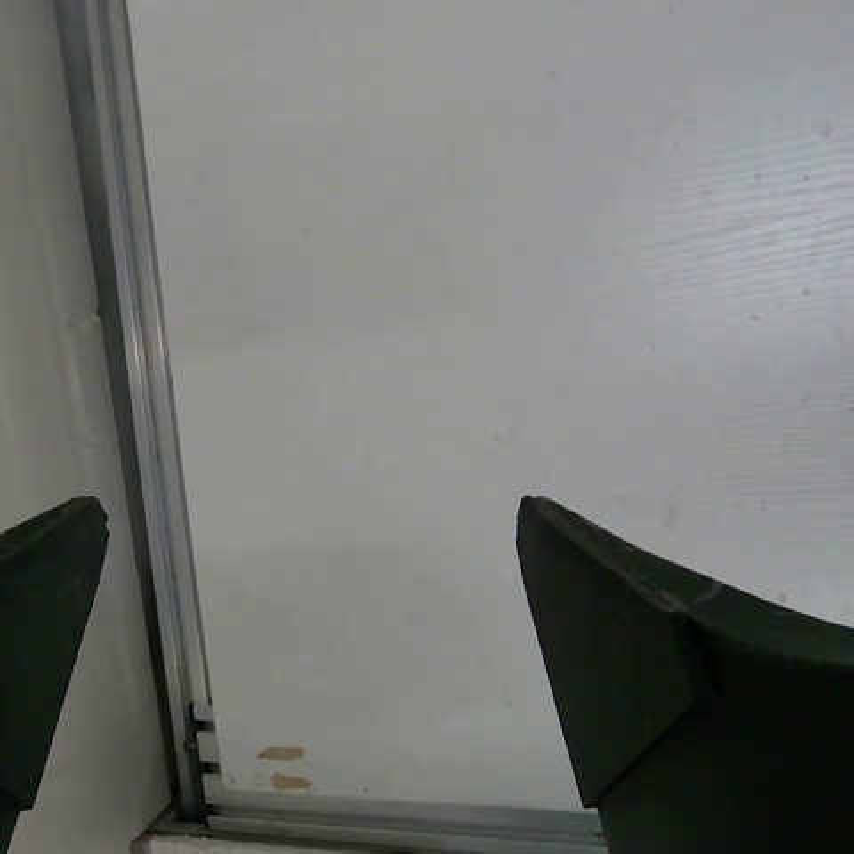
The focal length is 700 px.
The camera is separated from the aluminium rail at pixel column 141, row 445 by 19 inches.
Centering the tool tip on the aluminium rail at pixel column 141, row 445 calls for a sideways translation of 5 inches to the left.
